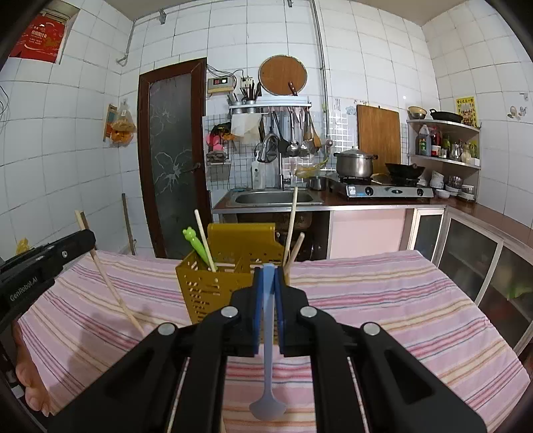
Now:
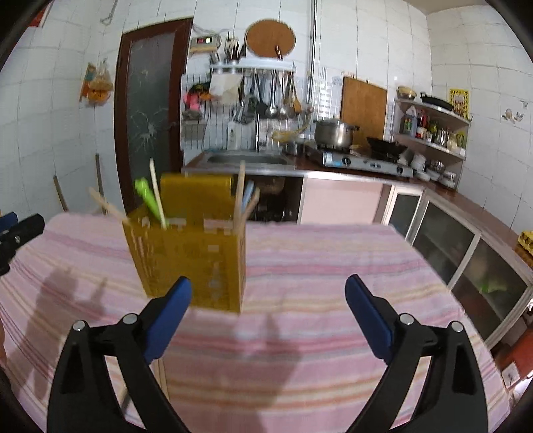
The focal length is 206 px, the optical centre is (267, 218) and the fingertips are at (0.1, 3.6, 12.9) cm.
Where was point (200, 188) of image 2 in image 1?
[245, 235]
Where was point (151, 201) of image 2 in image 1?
[200, 247]
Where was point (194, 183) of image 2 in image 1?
[239, 230]
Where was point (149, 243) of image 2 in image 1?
[202, 286]
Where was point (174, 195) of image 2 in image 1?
[220, 241]
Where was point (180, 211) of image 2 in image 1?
[227, 256]
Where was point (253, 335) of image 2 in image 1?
[299, 363]
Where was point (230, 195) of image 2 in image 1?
[274, 240]
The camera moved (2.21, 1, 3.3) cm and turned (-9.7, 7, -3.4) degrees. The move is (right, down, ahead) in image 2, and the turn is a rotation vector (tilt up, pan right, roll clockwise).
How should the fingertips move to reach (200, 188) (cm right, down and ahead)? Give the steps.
Match in image 1: (245, 235)
Lens distortion: too large to triangulate
Depth ≈ 26.7 cm
Right of the camera ≈ -9.0 cm
Down from the camera ≈ -4.1 cm
Offset = (right, down, depth) - fingertips = (-9.0, -4.1, 26.7) - (0.1, 3.6, 12.9) = (-9.1, -7.7, 13.8) cm
Between the fingers? no
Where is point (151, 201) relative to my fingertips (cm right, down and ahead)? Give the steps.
Match in image 1: (200, 247)
Lens distortion: too large to triangulate
Depth ≈ 26.2 cm
Right of the camera ≈ -16.6 cm
Down from the camera ≈ -2.5 cm
Offset = (right, down, depth) - fingertips = (-16.6, -2.5, 26.2) - (0.1, 3.6, 12.9) = (-16.7, -6.1, 13.3) cm
Between the fingers? no
